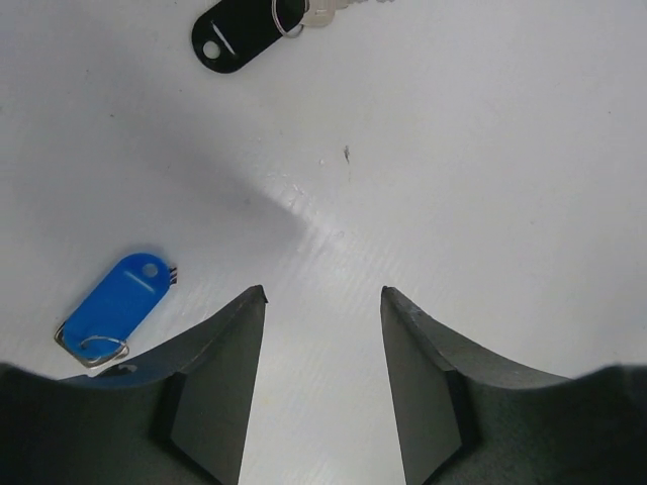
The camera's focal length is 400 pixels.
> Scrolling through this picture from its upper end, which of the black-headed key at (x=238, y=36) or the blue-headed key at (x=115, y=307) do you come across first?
the black-headed key
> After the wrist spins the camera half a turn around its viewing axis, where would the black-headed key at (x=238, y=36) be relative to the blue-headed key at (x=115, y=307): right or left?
left
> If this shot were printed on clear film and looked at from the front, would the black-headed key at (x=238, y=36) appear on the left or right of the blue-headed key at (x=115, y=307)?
right
